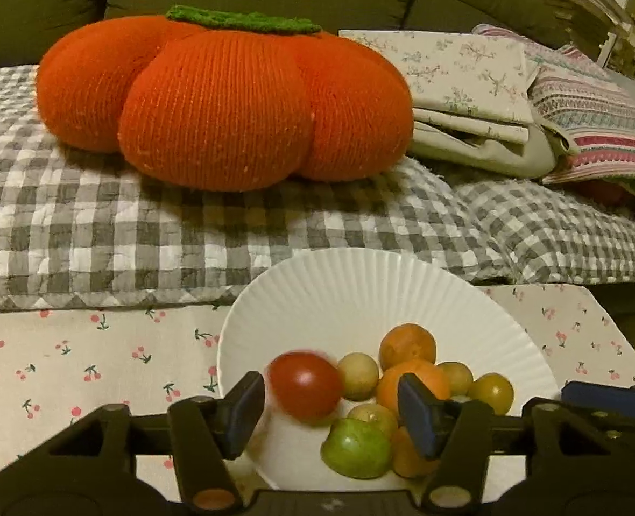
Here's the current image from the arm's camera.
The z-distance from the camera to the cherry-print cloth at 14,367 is 7.3in.
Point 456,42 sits 21.4in from the camera.
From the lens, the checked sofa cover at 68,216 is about 9.1in away.
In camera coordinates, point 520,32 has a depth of 31.0in.
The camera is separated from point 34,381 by 7.2in.
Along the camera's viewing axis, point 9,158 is 9.4in out.
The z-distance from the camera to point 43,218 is 8.8in.
